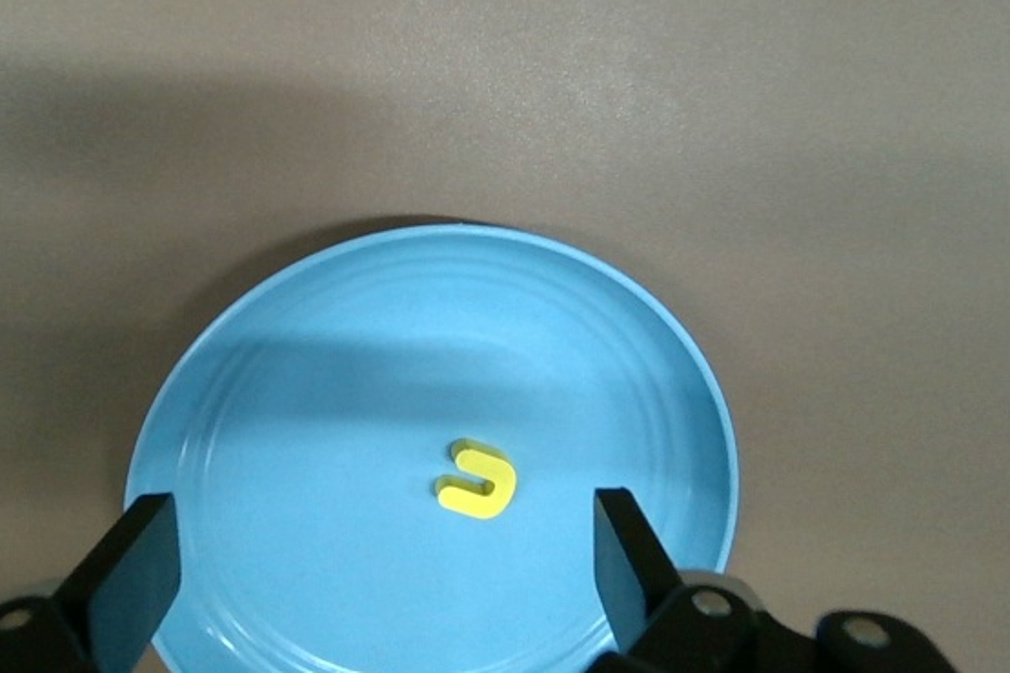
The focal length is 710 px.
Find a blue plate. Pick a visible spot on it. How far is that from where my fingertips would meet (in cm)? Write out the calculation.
Where the fingertips would meet: pixel (387, 499), depth ≈ 16.4 cm
Blue plate: pixel (303, 430), depth ≈ 23.4 cm
Forward = object depth − fingertip depth = 23.4 − 16.4 = 7.0 cm
Right of the fingertips ≈ -3.3 cm
Down from the fingertips ≈ 0.2 cm
Distance = √(forward² + right² + down²) = √(7.0² + (-3.3)² + 0.2²) = 7.7 cm
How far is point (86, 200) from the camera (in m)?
0.218
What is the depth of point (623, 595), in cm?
12.4
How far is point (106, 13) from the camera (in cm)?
20.9
